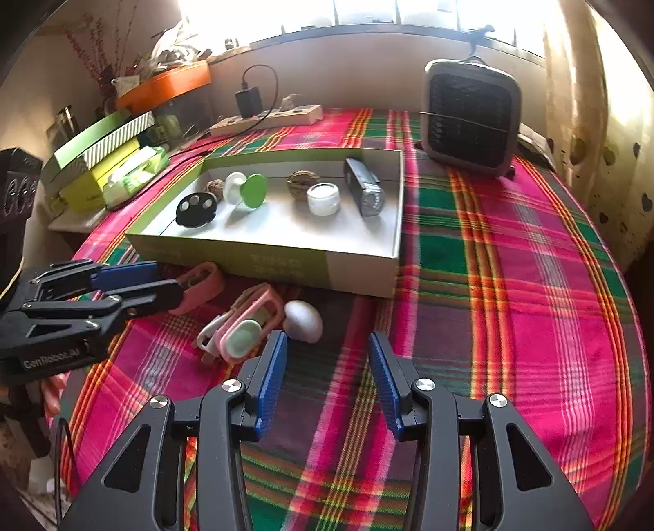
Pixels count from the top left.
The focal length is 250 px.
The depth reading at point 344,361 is 12.9 centimeters.
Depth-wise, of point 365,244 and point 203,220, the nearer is point 365,244.
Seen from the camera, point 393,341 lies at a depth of 13.2 centimeters.
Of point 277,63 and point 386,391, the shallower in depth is point 386,391.
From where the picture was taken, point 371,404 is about 11.2 centimeters away.
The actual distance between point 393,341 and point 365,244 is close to 7.7 centimeters.
